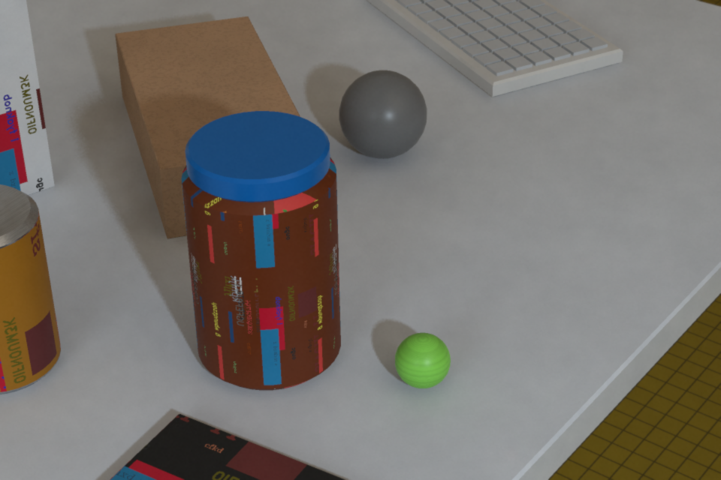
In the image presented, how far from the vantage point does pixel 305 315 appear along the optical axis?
843 mm

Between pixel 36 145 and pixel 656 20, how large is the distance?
0.578m

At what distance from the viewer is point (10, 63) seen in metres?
1.005

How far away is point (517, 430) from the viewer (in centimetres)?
83.9

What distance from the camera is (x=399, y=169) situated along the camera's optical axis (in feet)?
3.571

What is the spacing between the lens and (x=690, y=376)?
234.1 cm

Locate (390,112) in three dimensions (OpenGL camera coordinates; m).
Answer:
(0.022, 0.094, -1.058)

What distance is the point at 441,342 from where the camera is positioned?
863 millimetres

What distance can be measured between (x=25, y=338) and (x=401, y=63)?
493 mm

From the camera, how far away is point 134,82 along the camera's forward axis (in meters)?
1.087

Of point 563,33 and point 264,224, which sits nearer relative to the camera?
point 264,224

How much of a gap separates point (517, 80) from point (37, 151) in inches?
15.48

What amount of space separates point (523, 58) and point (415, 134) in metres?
0.176

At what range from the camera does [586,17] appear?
1.308 metres

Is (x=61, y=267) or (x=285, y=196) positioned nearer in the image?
(x=285, y=196)

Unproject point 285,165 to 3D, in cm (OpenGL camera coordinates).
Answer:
(-4.2, 4.2, -80.1)

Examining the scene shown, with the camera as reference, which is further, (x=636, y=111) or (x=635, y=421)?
(x=635, y=421)

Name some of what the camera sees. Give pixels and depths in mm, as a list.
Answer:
- jar (263, 248): 808 mm
